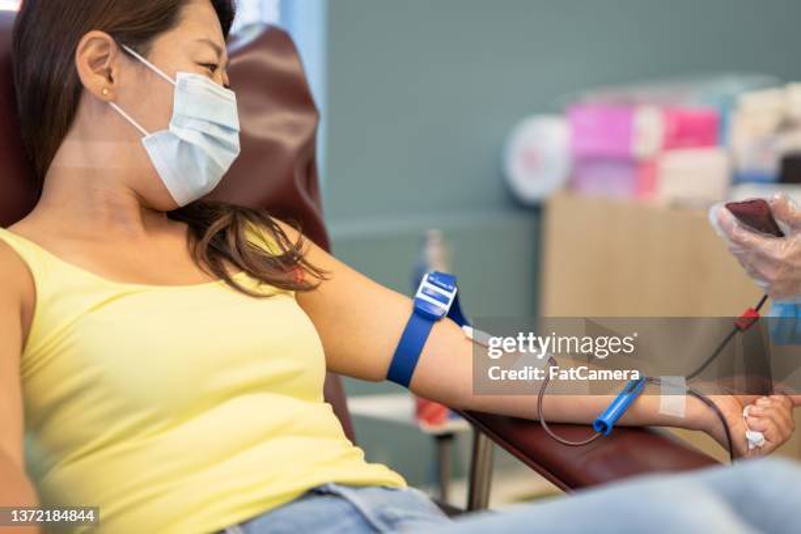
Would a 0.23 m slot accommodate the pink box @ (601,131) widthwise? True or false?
True.
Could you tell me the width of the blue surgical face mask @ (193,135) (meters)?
0.15
